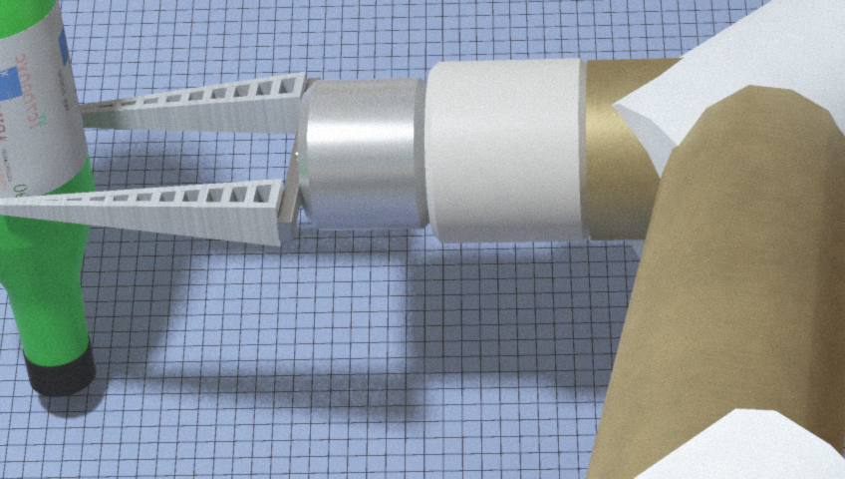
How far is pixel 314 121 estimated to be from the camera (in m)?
0.93

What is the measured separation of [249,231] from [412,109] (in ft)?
0.27

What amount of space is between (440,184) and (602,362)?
169 millimetres

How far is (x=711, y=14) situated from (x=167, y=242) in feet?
0.97

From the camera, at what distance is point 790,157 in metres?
0.83

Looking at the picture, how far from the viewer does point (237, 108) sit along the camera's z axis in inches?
38.83

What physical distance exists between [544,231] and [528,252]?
155mm

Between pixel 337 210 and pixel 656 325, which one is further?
pixel 337 210

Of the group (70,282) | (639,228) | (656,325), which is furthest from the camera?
(70,282)

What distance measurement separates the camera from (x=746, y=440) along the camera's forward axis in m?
0.59

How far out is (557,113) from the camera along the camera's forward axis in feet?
3.00

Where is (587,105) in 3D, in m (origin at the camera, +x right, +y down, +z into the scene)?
(0.065, -0.053, 0.916)

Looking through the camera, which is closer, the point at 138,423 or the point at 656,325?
the point at 656,325

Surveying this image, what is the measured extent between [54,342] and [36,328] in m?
0.01

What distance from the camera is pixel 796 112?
878mm

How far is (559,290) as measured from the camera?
1.07 metres

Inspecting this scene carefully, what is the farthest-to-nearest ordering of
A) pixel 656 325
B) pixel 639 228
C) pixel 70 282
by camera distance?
pixel 70 282
pixel 639 228
pixel 656 325

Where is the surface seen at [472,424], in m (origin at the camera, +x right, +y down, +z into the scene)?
(0.022, 0.082, 1.035)

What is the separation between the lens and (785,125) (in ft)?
2.83

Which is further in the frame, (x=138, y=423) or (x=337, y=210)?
(x=138, y=423)

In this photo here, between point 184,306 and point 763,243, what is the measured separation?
0.39 meters

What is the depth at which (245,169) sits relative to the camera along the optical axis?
3.684 feet

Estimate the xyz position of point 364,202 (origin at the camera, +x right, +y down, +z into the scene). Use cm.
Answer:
(-2.3, -1.5, 93.5)
